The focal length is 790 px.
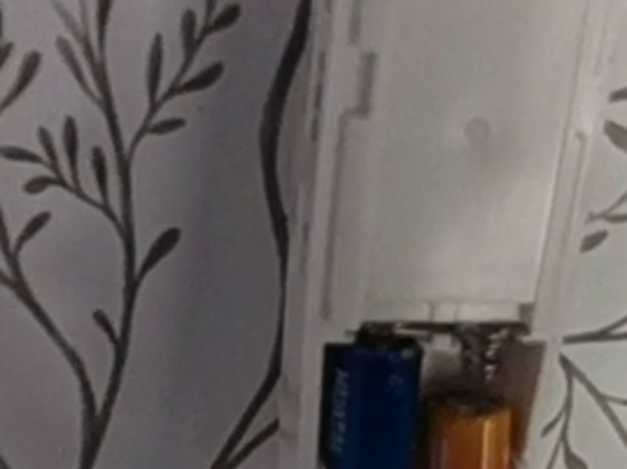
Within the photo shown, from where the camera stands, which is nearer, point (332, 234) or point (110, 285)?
point (332, 234)

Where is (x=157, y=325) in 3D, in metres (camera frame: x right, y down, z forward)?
(-0.020, 0.011, 0.101)

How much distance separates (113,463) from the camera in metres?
0.106

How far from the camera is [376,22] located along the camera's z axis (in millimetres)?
69

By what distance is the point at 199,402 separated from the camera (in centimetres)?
10.5

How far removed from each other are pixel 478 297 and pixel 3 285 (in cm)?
5.9

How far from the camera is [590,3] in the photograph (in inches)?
2.80

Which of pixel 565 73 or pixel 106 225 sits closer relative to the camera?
pixel 565 73

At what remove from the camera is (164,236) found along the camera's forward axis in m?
0.097

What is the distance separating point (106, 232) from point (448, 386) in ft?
0.147

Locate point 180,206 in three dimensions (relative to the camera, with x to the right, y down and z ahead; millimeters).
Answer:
(-16, -3, 96)

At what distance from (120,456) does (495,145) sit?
6.7cm

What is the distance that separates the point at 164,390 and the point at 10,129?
0.128ft

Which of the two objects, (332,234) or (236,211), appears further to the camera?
(236,211)

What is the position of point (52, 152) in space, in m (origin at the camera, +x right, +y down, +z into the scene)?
(-0.031, -0.010, 0.092)

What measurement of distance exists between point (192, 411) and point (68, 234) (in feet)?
0.095

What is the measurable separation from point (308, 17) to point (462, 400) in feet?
0.155

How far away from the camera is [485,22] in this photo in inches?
2.78

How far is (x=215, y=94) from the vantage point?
0.303 feet

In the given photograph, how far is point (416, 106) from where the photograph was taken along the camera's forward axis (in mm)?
73

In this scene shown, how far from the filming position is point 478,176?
7.6 centimetres
